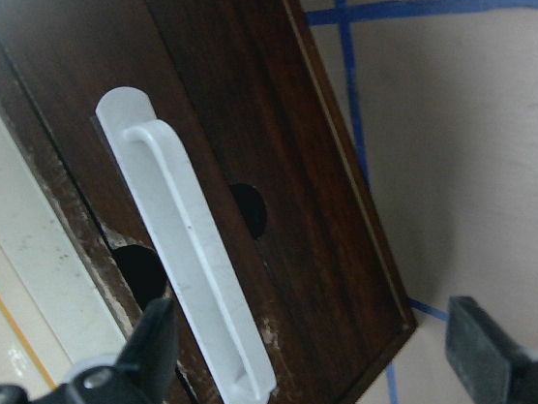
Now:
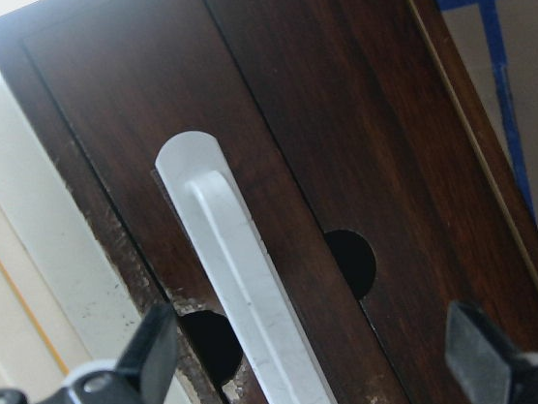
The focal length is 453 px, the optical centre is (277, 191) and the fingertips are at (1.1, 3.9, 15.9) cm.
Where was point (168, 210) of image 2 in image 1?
[105, 154]
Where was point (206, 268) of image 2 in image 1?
[139, 206]
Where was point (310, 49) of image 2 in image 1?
[218, 36]
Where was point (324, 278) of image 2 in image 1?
[230, 221]
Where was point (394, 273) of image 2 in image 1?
[279, 220]
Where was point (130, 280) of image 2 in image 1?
[69, 214]
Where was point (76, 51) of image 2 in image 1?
out of view
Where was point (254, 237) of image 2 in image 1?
[195, 174]
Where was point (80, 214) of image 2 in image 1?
[20, 151]
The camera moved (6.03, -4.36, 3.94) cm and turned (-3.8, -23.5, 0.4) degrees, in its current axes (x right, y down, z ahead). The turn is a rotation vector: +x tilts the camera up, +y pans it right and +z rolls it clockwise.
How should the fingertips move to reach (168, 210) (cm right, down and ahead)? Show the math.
In image 1: (105, 154)
Lens distortion: small
Corrected for the turn = (105, 154) rotated by (3.8, 23.5, -0.4) degrees = (298, 127)
Parallax in x = 298 - 168 = 130 px
Pixels from centre = 298 - 277 = 21 px
Depth = (focal length × move right - pixels from centre × move ahead) / parallax = (453 × 6.03 - 21 × 3.94) / 130 = (2731.59 - 82.74) / 130 = 2648.85 / 130 = 20.4 cm
Right of the camera = (x - centre x) × depth / focal length = (168 - 277) × 20.4 / 453 = -4.9 cm
Down from the camera = (y - centre y) × depth / focal length = (210 - 191) × 20.4 / 453 = 0.9 cm
Offset = (right, down, depth) - fingertips = (-4.9, 0.9, 20.4) - (1.1, 3.9, 15.9) = (-6.0, -3.0, 4.5) cm
Would the fingertips close on that exact spot? no
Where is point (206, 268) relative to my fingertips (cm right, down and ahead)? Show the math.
In image 1: (139, 206)
Lens distortion: small
Corrected for the turn = (139, 206) rotated by (3.8, 23.5, -0.4) degrees = (329, 176)
Parallax in x = 329 - 206 = 123 px
Pixels from centre = 329 - 277 = 52 px
Depth = (focal length × move right - pixels from centre × move ahead) / parallax = (453 × 6.03 - 52 × 3.94) / 123 = (2731.59 - 204.88) / 123 = 2526.71 / 123 = 20.5 cm
Right of the camera = (x - centre x) × depth / focal length = (206 - 277) × 20.5 / 453 = -3.2 cm
Down from the camera = (y - centre y) × depth / focal length = (268 - 191) × 20.5 / 453 = 3.5 cm
Offset = (right, down, depth) - fingertips = (-3.2, 3.5, 20.5) - (1.1, 3.9, 15.9) = (-4.3, -0.4, 4.6) cm
Would the fingertips close on that exact spot? no
